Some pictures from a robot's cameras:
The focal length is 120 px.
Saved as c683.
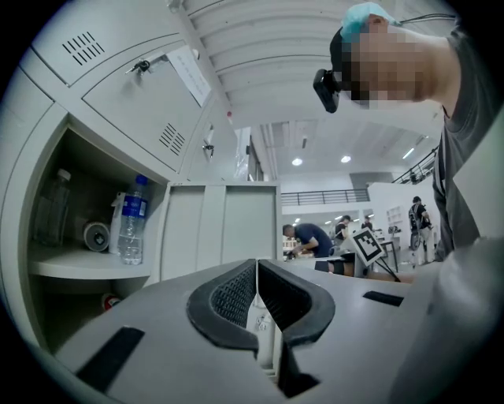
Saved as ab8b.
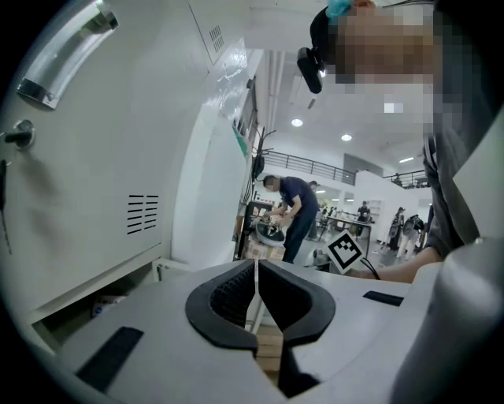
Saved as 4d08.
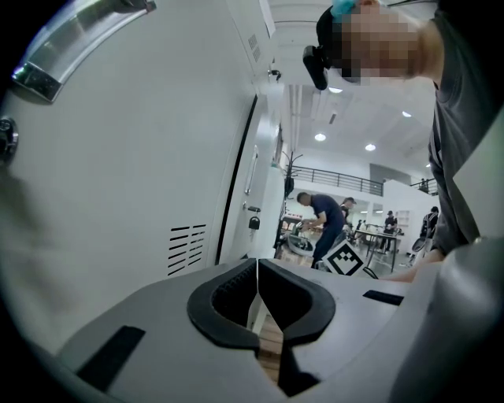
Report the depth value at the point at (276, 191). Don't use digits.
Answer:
fifty-two centimetres
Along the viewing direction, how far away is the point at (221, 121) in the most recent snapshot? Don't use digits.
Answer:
sixteen centimetres
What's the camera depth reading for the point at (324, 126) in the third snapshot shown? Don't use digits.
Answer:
four hundred one centimetres
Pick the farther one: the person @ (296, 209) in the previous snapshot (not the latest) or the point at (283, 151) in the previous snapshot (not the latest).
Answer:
the point at (283, 151) in the previous snapshot (not the latest)
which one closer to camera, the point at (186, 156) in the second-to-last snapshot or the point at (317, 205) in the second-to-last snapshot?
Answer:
the point at (186, 156) in the second-to-last snapshot
